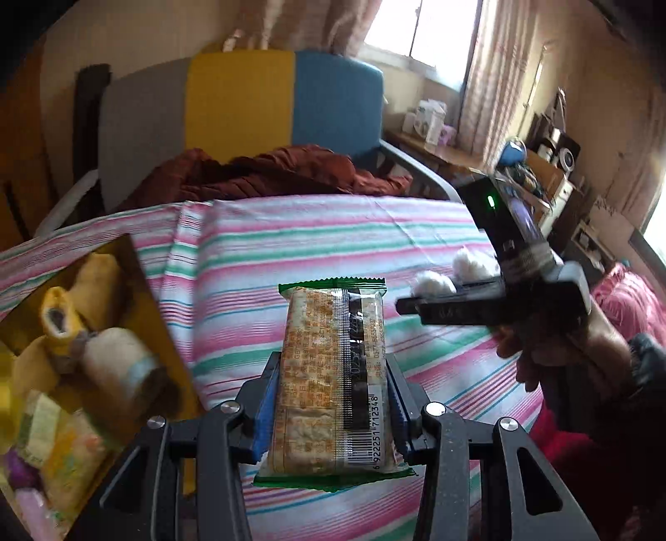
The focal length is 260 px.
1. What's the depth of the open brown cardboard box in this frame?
About 232 millimetres
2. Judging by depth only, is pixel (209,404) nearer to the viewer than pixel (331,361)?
No
